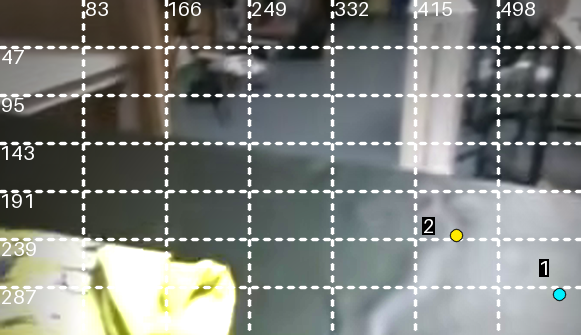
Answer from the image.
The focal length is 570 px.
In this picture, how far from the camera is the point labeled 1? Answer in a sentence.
That's 39.9 centimeters.
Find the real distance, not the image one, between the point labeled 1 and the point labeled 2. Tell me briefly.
~8.2 centimeters
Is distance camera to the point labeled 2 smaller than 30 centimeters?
no
